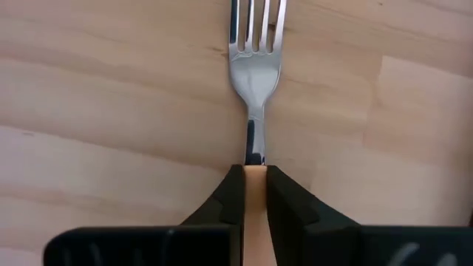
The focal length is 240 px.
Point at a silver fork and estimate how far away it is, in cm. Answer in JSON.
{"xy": [255, 65], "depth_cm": 10.3}
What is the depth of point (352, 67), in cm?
11.3
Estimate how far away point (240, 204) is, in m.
0.07
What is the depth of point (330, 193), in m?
0.12
